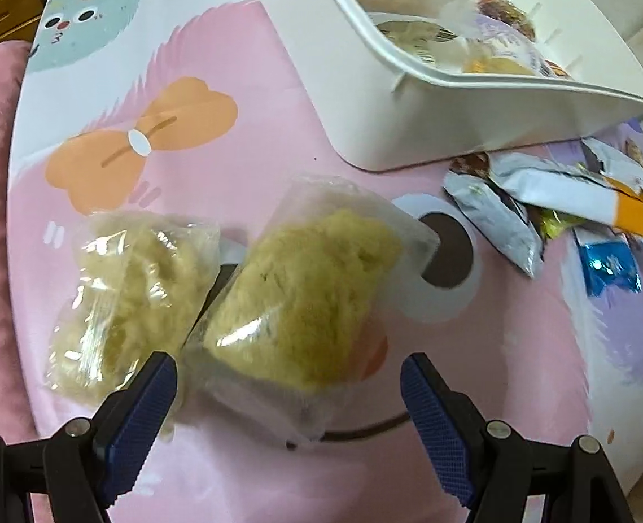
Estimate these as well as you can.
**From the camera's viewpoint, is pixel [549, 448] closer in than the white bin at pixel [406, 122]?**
Yes

